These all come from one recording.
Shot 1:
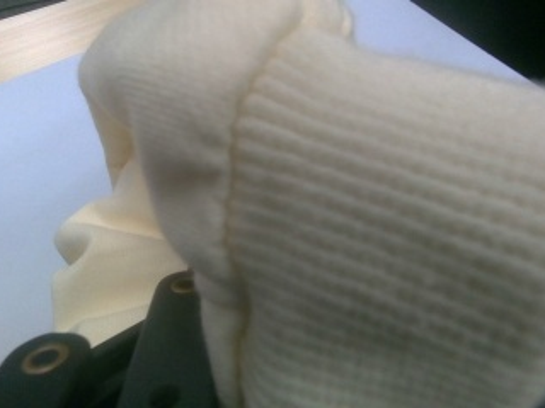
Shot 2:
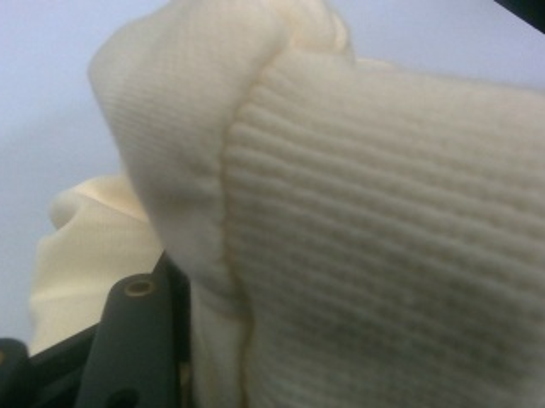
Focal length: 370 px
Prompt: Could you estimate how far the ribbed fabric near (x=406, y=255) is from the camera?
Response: About 0.050 m from the camera.

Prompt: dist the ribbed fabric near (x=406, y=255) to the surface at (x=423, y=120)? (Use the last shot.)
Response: My estimate is 0.019 m.

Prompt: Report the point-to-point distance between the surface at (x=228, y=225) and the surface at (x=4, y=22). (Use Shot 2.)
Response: Around 0.250 m, point to point.

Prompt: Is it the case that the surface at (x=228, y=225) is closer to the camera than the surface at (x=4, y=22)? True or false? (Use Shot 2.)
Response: true

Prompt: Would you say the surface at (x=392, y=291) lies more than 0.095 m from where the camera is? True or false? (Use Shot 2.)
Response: false

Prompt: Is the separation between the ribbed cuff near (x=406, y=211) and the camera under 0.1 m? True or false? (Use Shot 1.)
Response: true

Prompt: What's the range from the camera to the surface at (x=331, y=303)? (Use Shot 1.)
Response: Maybe 0.055 m.

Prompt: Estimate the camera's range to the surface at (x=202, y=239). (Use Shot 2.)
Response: I'd say 0.063 m.

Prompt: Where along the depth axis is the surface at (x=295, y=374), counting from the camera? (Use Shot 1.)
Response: It's roughly 0.059 m from the lens.

